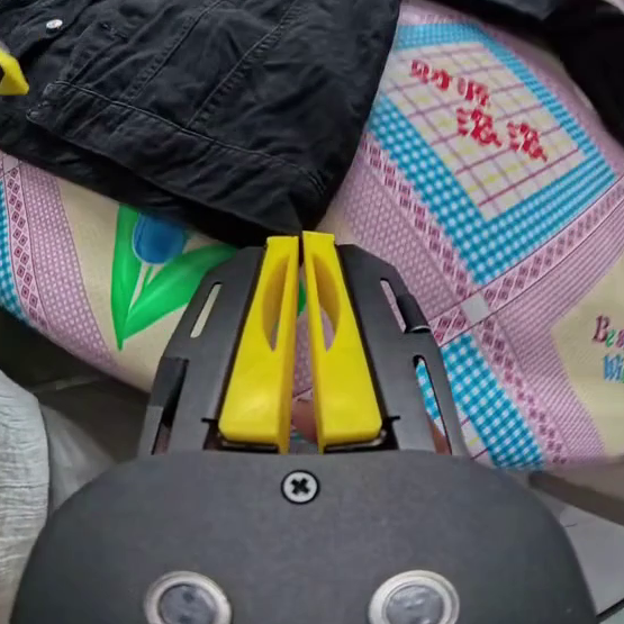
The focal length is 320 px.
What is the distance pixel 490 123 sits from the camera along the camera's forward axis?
0.213 m

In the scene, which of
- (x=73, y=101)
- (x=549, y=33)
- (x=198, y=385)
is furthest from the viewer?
(x=549, y=33)

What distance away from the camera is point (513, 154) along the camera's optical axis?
8.28 inches

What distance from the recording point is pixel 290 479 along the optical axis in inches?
2.08

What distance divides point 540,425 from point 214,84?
33.8 centimetres

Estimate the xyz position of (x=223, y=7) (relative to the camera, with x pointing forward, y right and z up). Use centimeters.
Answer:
(18.0, -7.8, 25.5)

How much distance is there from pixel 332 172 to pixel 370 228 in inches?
1.72

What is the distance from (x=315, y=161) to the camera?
17.3cm

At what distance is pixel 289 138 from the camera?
6.71 inches

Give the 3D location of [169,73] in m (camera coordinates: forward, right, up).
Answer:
(0.170, -0.105, 0.167)

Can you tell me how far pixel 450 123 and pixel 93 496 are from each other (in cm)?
28.9

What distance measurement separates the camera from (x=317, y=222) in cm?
19.0

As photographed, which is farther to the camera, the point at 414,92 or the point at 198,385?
the point at 414,92

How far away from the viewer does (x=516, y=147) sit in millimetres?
212

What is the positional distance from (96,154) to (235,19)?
15.7cm

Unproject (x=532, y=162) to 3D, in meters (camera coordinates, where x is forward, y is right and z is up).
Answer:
(0.211, 0.193, 0.119)

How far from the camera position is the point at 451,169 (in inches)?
8.00

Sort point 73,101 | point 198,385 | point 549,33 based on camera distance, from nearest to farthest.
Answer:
1. point 198,385
2. point 73,101
3. point 549,33

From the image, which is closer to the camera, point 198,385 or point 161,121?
point 198,385

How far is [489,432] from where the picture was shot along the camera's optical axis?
19.2 cm

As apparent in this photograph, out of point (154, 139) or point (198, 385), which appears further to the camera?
point (154, 139)

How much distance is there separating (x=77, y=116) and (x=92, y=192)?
2.39 inches

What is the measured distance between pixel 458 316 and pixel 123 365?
220mm
